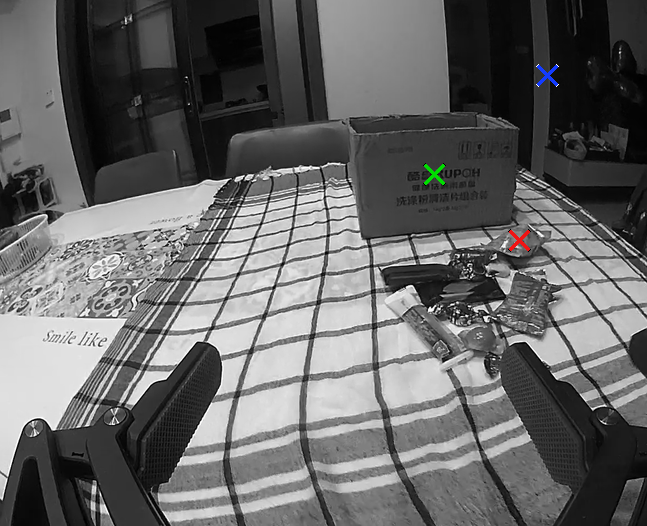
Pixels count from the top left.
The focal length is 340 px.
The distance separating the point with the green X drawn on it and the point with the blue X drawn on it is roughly 251.9 centimeters.
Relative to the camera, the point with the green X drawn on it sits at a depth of 41.6 centimeters.
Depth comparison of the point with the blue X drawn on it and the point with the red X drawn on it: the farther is the point with the blue X drawn on it.
